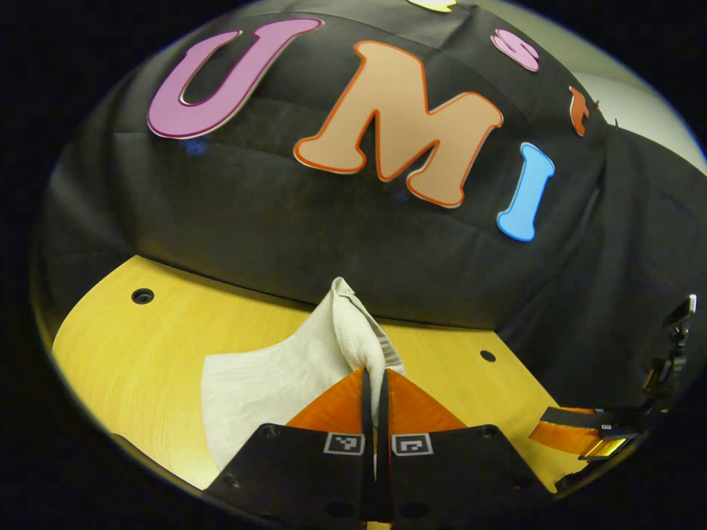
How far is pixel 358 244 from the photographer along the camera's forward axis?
0.444 metres

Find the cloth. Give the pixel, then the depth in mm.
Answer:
[262,390], 265 mm

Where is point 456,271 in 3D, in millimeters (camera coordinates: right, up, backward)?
(242, -18, -514)

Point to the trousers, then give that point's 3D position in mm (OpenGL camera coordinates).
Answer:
(358, 331), at (3, -54, -163)

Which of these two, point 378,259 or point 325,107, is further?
point 378,259

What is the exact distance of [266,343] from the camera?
0.375m

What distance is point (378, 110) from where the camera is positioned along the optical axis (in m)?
0.316

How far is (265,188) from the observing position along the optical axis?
36.4cm

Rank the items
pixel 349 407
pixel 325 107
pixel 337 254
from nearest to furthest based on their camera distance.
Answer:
pixel 349 407
pixel 325 107
pixel 337 254

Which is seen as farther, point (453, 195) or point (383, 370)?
point (453, 195)

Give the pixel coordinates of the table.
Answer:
(129,346)

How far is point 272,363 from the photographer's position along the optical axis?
0.313 meters

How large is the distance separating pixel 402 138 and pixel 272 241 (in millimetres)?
314

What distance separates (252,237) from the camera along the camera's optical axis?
0.407 metres

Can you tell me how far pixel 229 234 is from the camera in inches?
15.57

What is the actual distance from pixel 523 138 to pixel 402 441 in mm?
641

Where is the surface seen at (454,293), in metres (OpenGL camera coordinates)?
(0.251, -0.081, -0.545)

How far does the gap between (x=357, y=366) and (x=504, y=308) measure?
0.667 m

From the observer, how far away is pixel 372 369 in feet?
0.435

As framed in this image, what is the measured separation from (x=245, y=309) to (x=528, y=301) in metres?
0.828
